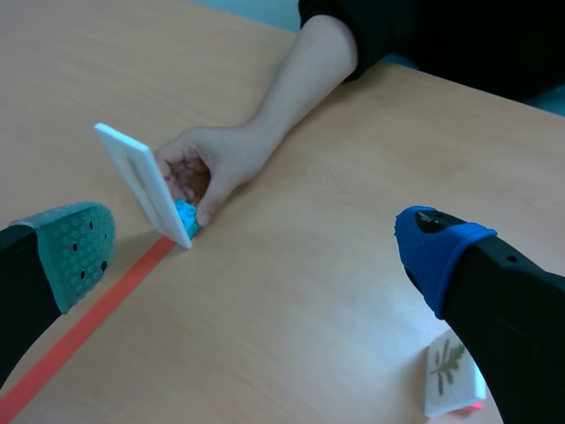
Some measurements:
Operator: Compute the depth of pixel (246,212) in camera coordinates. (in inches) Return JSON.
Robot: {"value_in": 15.4}
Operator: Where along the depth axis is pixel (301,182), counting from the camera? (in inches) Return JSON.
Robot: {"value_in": 16.5}
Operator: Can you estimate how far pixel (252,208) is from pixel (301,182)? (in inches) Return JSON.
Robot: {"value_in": 2.7}
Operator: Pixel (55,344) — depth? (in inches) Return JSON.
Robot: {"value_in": 11.9}
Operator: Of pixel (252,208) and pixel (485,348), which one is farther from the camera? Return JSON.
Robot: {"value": "pixel (252,208)"}
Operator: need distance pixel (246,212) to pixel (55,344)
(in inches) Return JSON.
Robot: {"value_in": 8.6}
